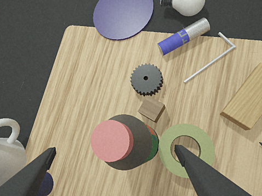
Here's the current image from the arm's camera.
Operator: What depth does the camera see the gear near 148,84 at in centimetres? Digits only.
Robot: 25.1
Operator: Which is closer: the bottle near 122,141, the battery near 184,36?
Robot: bottle
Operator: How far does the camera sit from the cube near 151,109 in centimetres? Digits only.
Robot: 23.7
